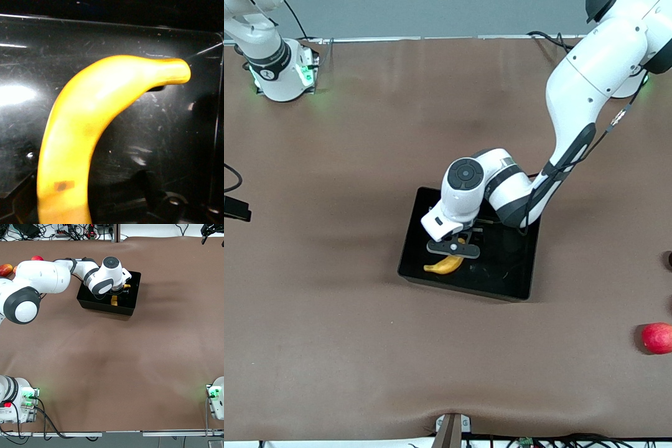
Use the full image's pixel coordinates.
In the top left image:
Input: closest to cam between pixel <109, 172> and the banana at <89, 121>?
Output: The banana at <89, 121>
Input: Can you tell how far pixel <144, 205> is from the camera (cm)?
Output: ~15.0 cm
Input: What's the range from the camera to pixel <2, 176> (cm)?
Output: ~13.8 cm
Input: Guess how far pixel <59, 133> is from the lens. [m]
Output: ~0.100 m
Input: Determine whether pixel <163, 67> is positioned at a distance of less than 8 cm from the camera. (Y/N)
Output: N
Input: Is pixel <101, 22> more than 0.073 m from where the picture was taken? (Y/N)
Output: Y
